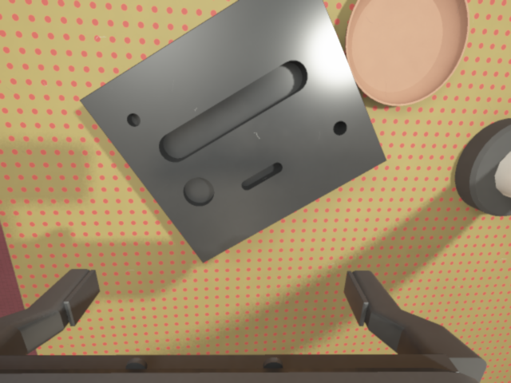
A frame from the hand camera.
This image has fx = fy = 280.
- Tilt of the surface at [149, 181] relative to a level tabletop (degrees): 0
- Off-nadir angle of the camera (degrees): 19
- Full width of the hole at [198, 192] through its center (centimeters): 2
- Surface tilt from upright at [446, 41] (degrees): 48
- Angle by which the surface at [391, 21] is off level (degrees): 0
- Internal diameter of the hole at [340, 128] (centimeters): 1
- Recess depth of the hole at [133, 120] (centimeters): 1
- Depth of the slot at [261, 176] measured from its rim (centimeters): 1
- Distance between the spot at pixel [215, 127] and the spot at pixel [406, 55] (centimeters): 16
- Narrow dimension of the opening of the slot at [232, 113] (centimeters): 2
